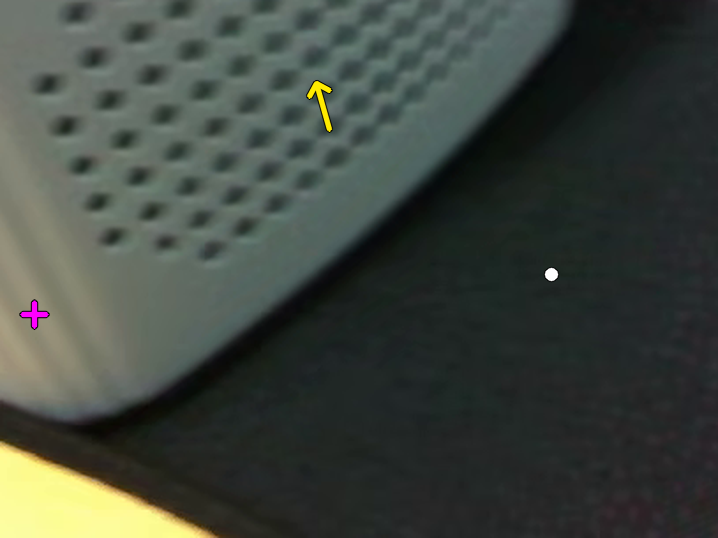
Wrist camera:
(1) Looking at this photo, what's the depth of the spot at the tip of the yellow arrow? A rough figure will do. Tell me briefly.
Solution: Looks like 0.25 m.
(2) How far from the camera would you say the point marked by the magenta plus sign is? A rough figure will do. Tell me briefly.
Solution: The point marked by the magenta plus sign sits about 0.23 m away.
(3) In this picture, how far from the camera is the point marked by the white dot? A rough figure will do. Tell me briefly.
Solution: It's roughly 0.28 m from the lens.
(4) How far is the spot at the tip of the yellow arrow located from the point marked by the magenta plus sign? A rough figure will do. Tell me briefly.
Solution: I'd say 0.08 m.
